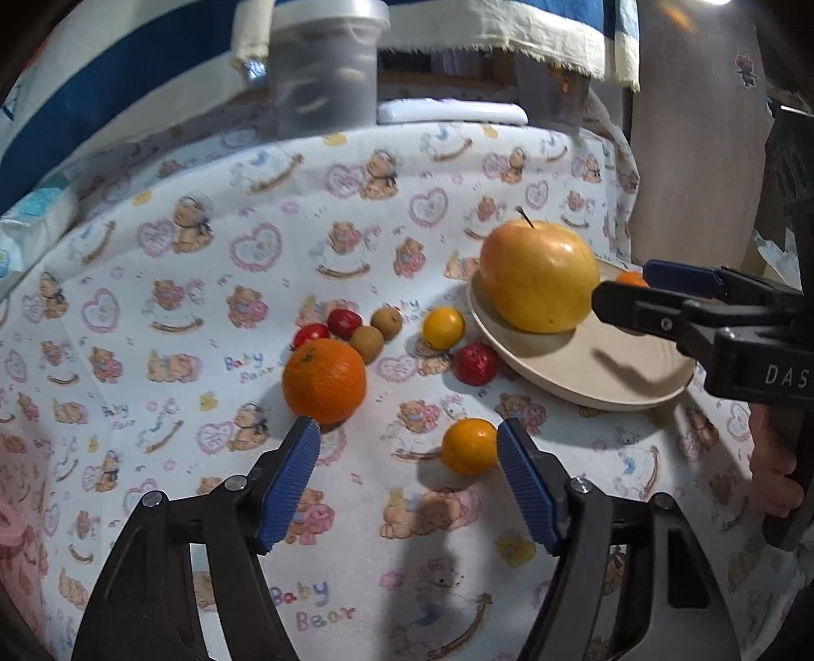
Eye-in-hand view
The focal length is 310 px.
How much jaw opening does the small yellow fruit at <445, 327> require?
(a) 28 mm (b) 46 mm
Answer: a
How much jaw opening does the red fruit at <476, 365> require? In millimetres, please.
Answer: 27 mm
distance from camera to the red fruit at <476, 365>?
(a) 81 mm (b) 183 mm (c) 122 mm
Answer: b
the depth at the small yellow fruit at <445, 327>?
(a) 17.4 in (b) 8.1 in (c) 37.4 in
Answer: b
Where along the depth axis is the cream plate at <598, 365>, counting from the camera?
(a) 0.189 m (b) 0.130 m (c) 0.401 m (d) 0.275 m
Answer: a
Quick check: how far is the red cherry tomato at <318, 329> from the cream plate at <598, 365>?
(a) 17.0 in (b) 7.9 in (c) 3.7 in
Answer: b
